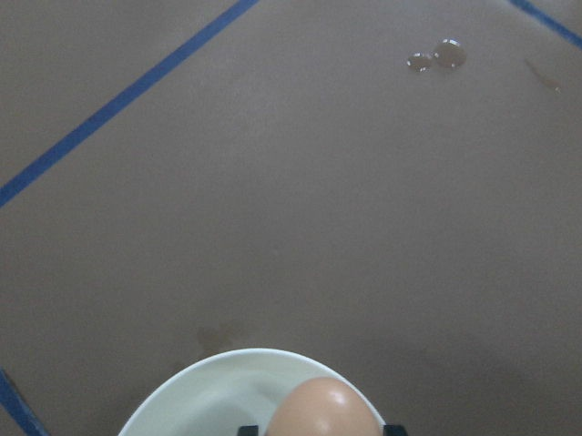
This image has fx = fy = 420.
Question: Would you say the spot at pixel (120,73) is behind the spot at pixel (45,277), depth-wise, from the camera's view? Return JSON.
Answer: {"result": true}

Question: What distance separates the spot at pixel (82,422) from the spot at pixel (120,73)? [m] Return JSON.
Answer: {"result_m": 0.227}

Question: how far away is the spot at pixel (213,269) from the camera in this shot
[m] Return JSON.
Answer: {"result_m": 0.263}

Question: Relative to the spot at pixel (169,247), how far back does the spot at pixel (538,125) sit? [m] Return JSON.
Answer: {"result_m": 0.044}

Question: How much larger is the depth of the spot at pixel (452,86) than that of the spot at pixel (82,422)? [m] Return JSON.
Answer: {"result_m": 0.095}

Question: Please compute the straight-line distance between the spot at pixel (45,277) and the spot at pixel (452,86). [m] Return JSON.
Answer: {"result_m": 0.308}

